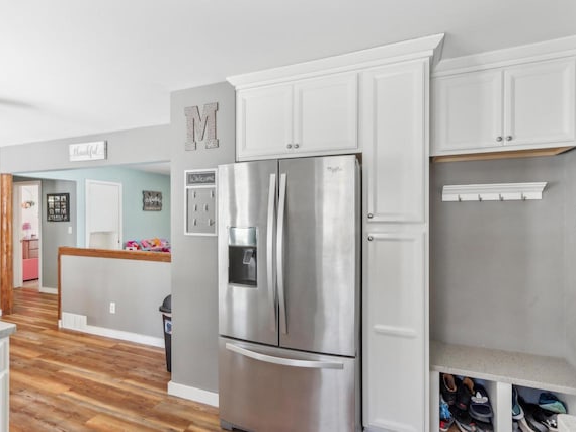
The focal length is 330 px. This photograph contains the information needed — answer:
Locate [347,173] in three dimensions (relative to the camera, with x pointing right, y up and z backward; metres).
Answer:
(0.34, 0.24, -1.85)

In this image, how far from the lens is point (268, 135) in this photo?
224cm

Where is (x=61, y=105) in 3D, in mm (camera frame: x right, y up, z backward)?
(-2057, 1002, -2968)

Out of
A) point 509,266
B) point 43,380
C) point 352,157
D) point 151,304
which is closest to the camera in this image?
point 352,157

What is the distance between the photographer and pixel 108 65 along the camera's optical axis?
2.20m

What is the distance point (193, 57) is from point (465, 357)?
2595mm

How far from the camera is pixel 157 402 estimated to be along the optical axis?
2.58 meters

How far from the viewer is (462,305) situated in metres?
2.28

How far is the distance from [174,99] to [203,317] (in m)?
1.76

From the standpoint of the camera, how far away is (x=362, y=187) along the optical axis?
2008mm

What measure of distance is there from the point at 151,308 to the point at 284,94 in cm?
292

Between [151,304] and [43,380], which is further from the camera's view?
[151,304]

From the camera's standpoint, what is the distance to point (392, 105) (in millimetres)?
1928

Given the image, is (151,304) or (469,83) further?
(151,304)

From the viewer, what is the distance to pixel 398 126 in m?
1.92

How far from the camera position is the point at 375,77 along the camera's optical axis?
197cm

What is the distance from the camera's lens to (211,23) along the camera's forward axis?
1717mm

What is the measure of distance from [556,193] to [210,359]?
2.69 m

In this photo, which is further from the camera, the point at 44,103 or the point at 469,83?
the point at 44,103

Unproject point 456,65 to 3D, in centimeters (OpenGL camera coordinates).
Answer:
(105, 95, -203)

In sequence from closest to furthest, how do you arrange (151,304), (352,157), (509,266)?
(352,157) → (509,266) → (151,304)

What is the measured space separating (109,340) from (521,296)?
4.19m

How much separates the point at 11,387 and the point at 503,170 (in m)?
4.26
